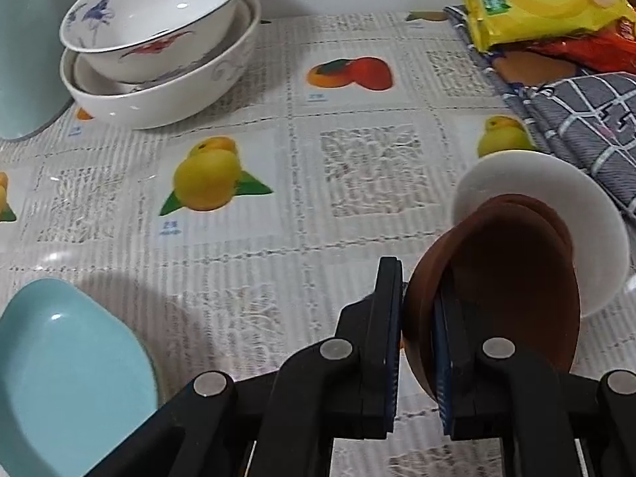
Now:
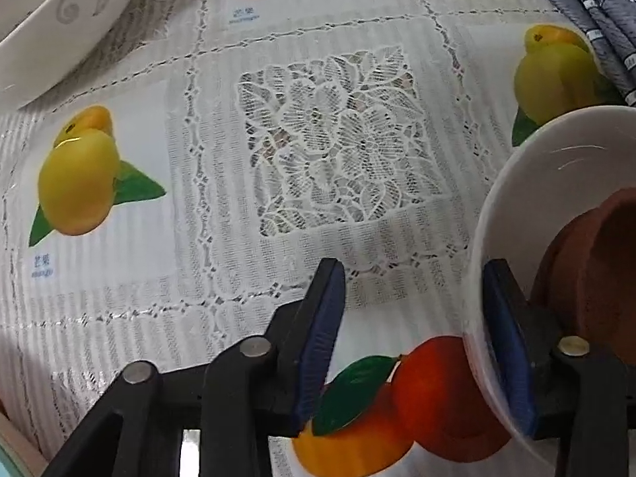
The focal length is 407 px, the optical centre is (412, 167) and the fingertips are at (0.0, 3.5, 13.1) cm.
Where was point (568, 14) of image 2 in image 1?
[514, 109]
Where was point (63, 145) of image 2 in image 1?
[197, 156]
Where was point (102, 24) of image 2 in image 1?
[227, 87]
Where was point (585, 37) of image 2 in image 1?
[523, 122]
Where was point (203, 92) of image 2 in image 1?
[299, 138]
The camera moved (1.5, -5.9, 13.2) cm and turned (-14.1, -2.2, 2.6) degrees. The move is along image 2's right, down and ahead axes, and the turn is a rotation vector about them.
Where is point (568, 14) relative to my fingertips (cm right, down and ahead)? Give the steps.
Same point in image 1: (514, 109)
Lens distortion: too large to triangulate
Depth by eye: about 21.1 cm
Right of the camera: about 9.0 cm
Down from the camera: about -8.8 cm
From the fingertips = (right, down, depth) - fingertips = (9.0, -8.8, 21.1) - (0.0, 3.5, 13.1) = (9.0, -12.3, 8.0) cm
Between the fingers? no
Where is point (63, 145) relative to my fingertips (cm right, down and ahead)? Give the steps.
Same point in image 1: (197, 156)
Lens distortion: too large to triangulate
Depth by eye: about 14.5 cm
Right of the camera: about -17.2 cm
Down from the camera: about -1.1 cm
From the fingertips = (right, down, depth) - fingertips = (-17.2, -1.1, 14.5) - (0.0, 3.5, 13.1) = (-17.2, -4.6, 1.4) cm
Between the fingers? no
